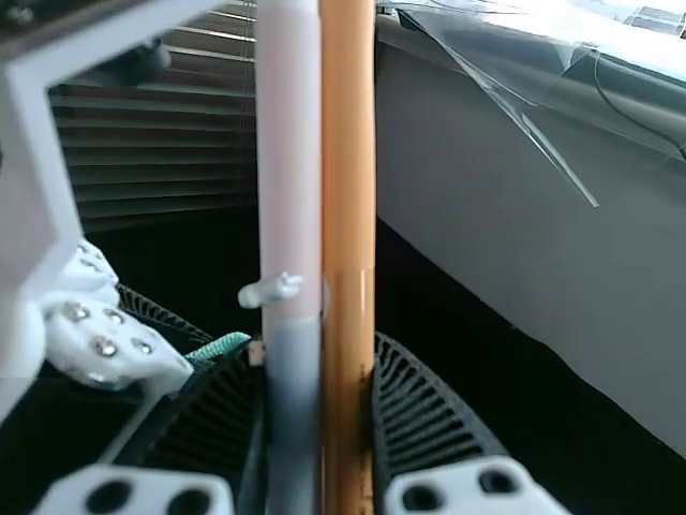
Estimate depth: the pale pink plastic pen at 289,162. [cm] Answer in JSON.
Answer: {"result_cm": 9.5}
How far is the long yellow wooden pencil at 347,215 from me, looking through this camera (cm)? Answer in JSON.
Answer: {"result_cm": 10.2}
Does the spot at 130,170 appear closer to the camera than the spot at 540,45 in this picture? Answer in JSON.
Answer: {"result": false}
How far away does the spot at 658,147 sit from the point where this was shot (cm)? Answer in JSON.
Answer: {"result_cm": 37.8}
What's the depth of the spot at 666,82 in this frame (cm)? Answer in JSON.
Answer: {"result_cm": 38.5}
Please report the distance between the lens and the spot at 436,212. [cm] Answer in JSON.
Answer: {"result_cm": 63.3}
